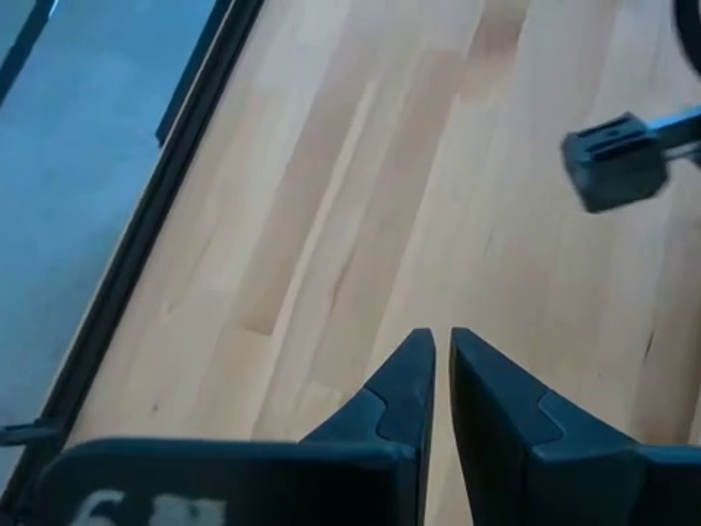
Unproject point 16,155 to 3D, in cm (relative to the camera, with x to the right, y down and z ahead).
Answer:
(-103.8, -33.5, 157.1)

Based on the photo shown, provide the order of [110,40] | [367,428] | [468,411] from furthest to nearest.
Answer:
[110,40] → [468,411] → [367,428]

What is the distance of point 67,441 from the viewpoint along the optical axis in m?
0.448

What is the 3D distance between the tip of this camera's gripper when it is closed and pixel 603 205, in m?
0.124

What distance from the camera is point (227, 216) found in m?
0.486

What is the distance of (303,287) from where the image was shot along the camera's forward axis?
1.503 feet

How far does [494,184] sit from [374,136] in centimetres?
13.2

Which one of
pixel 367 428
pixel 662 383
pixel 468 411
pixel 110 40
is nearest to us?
pixel 367 428

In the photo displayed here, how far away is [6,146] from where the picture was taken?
158.4cm

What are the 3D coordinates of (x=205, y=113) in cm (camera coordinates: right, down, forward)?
(-15.1, -15.7, 51.2)

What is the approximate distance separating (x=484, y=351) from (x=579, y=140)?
0.474 ft

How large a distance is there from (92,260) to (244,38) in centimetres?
112.7

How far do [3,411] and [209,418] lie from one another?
125.3cm

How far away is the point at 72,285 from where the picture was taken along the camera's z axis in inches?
56.24

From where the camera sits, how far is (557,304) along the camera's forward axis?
16.61 inches

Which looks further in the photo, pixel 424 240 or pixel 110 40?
pixel 110 40

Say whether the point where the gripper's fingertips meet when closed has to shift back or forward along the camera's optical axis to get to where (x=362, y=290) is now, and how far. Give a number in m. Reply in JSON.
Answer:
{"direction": "forward", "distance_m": 0.342}

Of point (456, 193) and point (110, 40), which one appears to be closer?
point (456, 193)

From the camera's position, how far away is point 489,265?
17.30 inches

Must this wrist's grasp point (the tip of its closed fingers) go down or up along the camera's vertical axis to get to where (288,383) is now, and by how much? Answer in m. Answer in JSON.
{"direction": "down", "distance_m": 0.090}

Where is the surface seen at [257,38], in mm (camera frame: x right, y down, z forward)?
(-101, -249, 535)

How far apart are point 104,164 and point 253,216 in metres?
1.255

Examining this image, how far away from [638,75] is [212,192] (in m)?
0.459

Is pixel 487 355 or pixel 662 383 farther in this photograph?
pixel 662 383

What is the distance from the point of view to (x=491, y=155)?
1.529 feet

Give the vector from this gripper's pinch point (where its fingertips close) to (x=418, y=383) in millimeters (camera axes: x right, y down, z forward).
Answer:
(-9, -1, -33)

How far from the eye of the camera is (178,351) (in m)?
0.458
